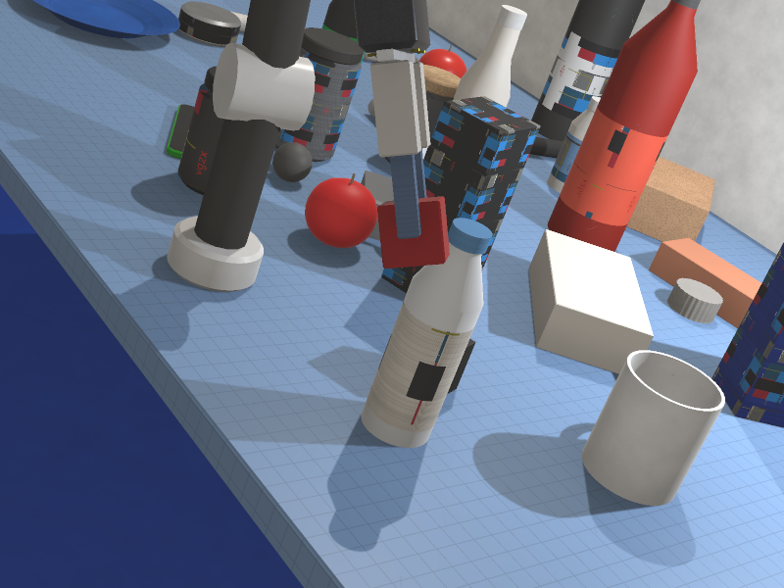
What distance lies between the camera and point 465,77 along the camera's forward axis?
1303 mm

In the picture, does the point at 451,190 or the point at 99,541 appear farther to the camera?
the point at 99,541

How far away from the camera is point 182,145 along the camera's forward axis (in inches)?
48.35

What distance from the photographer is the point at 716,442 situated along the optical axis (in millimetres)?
1048

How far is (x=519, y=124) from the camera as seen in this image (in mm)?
1052

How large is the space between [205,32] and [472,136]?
0.67 metres

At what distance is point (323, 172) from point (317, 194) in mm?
197

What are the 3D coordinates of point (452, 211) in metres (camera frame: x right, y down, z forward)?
(0.055, -0.076, 1.061)

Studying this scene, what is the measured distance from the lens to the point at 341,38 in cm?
131.2

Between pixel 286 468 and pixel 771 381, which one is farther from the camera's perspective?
pixel 771 381

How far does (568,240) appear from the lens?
1.23 meters

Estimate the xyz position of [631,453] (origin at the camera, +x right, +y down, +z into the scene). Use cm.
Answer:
(18.6, 12.4, 90.0)

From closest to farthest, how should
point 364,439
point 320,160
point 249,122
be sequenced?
point 364,439 → point 249,122 → point 320,160

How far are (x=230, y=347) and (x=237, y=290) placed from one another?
94mm

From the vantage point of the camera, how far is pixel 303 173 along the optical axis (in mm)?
1240

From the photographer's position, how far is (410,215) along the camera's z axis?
25.68 inches

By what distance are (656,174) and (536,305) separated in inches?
17.34
